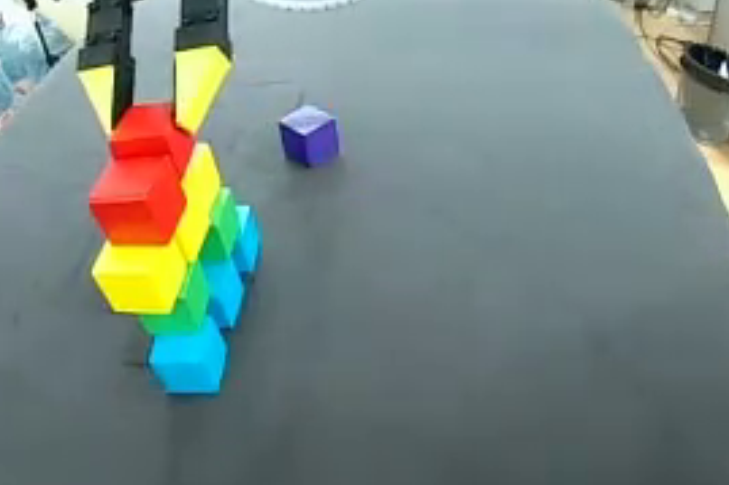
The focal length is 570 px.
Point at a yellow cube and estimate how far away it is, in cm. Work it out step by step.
Location: (142, 280)
Edges: (93, 277), (185, 277)
Apparent size = 185 − 93 = 92 px
Physical size ≈ 4.3 cm
Distance = focal length × physical size ÷ apparent size = 570 × 4.3 ÷ 92 = 26.6 cm
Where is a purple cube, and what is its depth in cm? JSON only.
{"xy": [304, 131], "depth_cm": 38.6}
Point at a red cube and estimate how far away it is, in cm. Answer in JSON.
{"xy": [136, 193], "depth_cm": 22.7}
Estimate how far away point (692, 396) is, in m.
0.26
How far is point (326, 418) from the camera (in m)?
0.28
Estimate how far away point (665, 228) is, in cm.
33.0
